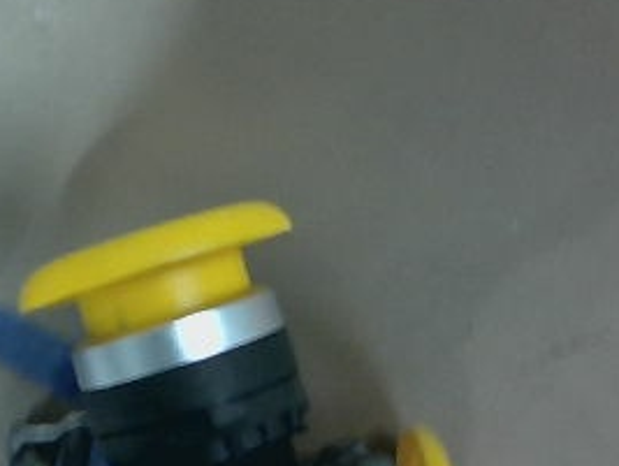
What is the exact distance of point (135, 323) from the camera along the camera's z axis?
13.6 cm

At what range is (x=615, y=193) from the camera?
0.196m

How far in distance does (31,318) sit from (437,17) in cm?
8.6

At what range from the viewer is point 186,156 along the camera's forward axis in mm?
179

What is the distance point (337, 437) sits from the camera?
20.6 cm

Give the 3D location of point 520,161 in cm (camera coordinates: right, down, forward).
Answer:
(3.6, -1.3, 19.0)

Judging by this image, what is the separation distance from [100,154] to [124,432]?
5.6 cm

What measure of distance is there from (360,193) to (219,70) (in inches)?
1.31

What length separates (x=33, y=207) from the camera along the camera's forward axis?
0.582 feet

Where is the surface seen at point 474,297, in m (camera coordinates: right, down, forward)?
(0.029, 0.011, 0.199)

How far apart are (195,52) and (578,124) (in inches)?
2.63

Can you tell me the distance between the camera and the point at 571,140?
19.0 cm

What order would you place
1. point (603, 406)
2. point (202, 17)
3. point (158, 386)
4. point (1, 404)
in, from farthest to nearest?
point (603, 406) → point (1, 404) → point (202, 17) → point (158, 386)

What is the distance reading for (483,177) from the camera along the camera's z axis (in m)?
0.190

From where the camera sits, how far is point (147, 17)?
0.553ft

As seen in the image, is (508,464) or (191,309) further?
(508,464)

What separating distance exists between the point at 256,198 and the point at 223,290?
0.047 m

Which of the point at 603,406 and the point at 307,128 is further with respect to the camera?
the point at 603,406

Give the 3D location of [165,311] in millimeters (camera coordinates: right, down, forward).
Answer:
(-18, 10, 136)

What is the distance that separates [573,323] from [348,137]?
0.057m

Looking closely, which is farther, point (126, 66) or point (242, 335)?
point (126, 66)

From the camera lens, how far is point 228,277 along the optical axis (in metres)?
0.140

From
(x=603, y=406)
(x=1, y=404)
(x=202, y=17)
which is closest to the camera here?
(x=202, y=17)
